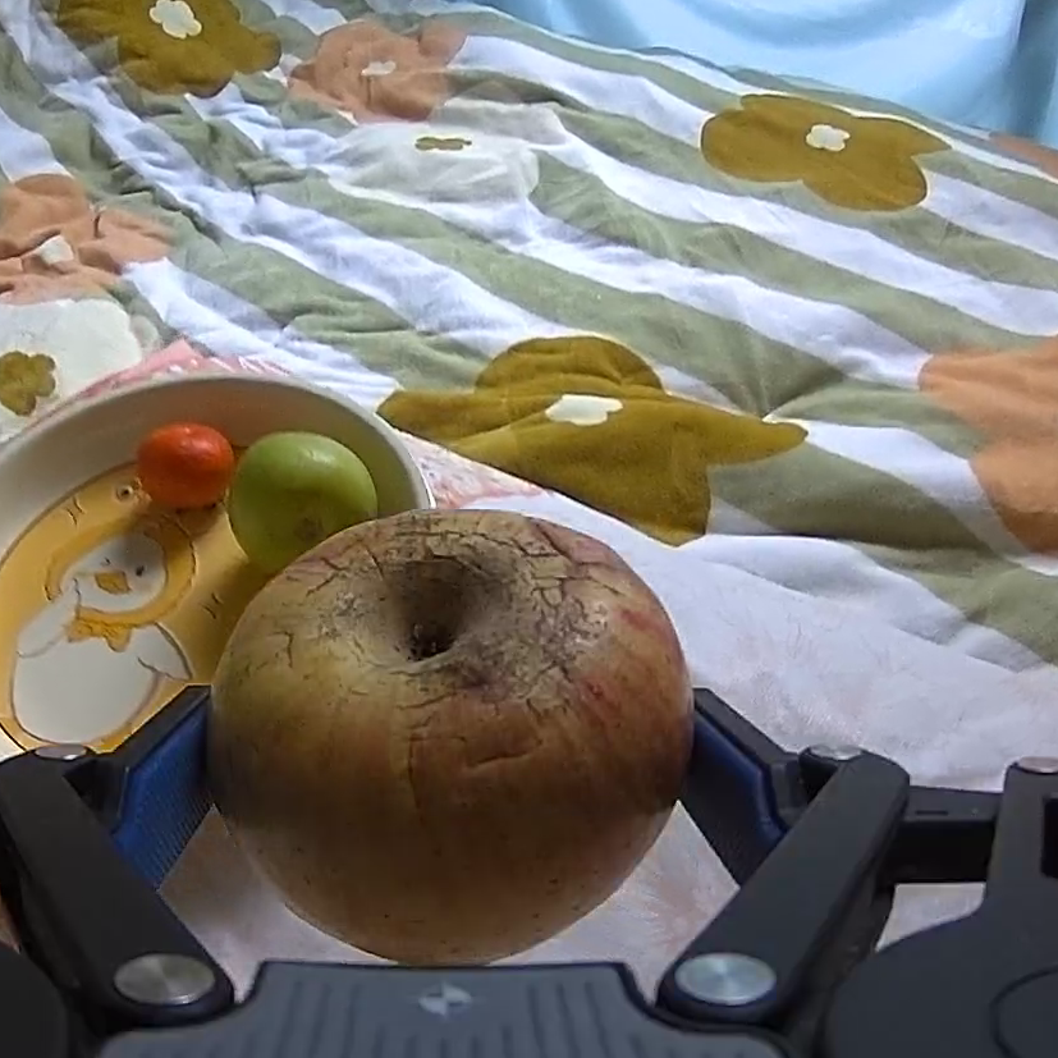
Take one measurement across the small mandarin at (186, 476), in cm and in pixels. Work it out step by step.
Physical span ≈ 3.6 cm
Endpoints: (186, 422), (186, 512)
Span in the image = 512 − 422 = 90 px
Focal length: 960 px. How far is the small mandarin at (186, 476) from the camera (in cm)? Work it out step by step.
Depth = focal length × physical span ÷ span in the image = 960 × 3.6 ÷ 90 = 38.4 cm
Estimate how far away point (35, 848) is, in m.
0.074
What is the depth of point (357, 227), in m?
0.939
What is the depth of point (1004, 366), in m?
0.711
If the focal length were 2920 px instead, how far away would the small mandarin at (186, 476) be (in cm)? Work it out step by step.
Depth = focal length × physical span ÷ span in the image = 2920 × 3.6 ÷ 90 = 116.8 cm
